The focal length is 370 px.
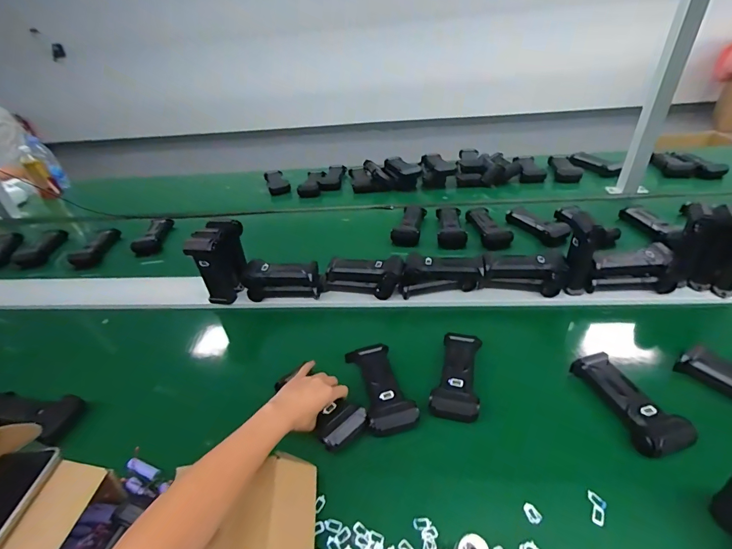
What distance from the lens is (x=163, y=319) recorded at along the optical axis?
3.063 ft

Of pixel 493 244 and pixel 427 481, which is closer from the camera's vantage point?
pixel 427 481

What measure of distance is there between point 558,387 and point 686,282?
387mm

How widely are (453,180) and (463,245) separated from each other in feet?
1.197

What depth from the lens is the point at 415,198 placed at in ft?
4.322

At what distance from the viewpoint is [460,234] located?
931mm

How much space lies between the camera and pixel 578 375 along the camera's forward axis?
0.598 m

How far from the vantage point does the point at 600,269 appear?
0.720 meters

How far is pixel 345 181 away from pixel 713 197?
3.541 ft

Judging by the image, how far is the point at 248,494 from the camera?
41.4 cm

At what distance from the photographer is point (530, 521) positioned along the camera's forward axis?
1.423 feet

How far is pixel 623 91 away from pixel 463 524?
5.759 ft

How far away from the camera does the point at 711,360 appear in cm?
59.0

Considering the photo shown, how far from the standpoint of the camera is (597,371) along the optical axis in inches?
22.95

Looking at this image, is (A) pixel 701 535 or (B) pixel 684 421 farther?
(B) pixel 684 421

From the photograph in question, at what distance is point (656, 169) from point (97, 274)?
1.690 m

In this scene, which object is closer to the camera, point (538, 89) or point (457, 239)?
point (457, 239)

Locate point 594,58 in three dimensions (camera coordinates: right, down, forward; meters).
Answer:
(0.901, -0.852, 1.484)

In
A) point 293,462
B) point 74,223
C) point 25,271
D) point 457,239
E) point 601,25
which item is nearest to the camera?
point 293,462

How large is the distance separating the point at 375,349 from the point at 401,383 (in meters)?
0.242

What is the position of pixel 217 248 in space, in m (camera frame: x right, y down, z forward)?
(-0.298, -0.052, 0.748)

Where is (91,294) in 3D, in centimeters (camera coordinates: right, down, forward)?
(-69.7, 5.2, 94.4)

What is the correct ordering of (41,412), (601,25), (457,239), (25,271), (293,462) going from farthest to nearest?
(601,25)
(25,271)
(457,239)
(41,412)
(293,462)
